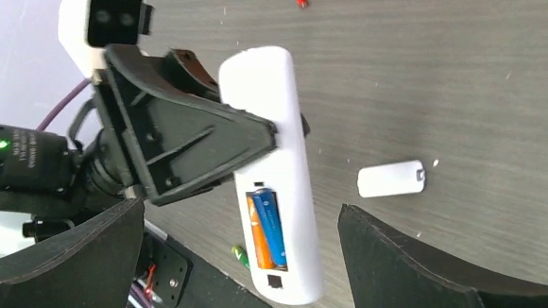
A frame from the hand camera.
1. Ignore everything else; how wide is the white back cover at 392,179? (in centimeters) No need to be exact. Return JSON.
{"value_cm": 3}
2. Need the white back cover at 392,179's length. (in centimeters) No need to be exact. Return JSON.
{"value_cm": 6}
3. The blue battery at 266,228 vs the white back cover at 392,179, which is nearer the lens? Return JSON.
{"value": "blue battery"}
